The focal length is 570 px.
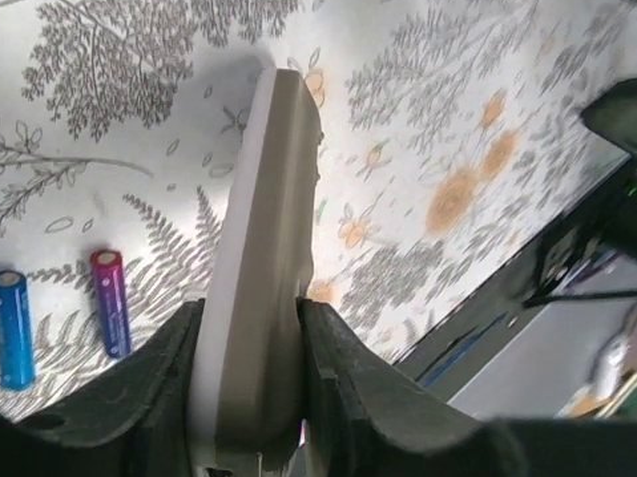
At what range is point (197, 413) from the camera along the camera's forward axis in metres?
0.10

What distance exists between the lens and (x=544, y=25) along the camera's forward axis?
1.007 feet

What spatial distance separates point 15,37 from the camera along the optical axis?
137mm

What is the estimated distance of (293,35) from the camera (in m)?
0.20

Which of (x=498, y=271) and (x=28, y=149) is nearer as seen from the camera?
(x=28, y=149)

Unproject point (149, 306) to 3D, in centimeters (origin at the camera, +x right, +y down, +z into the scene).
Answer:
(-6.5, 2.6, 21.3)

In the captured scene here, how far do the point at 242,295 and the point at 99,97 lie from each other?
0.276 feet

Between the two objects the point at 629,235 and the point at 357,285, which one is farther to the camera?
the point at 629,235

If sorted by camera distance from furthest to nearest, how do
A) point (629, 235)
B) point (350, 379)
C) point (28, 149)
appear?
point (629, 235), point (28, 149), point (350, 379)

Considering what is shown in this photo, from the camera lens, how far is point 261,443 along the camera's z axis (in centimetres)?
9.9

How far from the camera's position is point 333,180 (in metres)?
0.25

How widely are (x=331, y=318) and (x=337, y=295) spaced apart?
17.1cm

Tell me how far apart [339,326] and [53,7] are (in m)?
0.11

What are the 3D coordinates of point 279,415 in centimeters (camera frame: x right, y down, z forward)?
(-0.7, 3.2, 10.4)

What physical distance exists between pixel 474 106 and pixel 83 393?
0.854 feet

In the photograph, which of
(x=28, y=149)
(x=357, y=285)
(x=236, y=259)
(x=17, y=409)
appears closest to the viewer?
(x=236, y=259)

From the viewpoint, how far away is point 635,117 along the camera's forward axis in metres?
0.15

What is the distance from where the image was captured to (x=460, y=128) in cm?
30.1

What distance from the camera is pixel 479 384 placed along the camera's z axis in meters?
0.53

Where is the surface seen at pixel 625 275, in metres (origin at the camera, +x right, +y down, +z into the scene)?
(0.322, 0.039, 0.629)

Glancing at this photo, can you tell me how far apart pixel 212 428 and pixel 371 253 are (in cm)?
21.2

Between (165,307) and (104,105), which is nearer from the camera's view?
(104,105)
